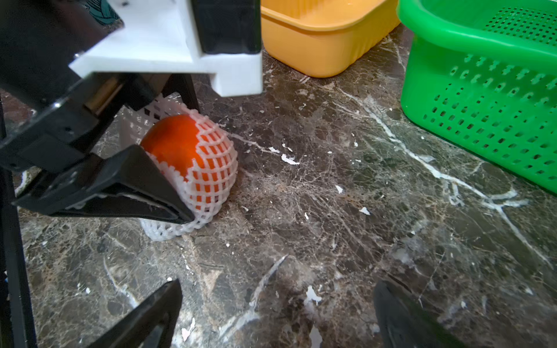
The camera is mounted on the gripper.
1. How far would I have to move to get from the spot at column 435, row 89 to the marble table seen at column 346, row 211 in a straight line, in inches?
4.7 inches
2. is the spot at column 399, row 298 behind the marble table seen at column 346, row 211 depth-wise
no
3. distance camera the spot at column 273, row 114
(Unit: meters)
0.242 meters
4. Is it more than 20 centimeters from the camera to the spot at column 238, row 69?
no
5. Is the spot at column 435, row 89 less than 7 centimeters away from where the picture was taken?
no
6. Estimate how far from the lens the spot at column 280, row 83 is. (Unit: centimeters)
26.9 centimeters
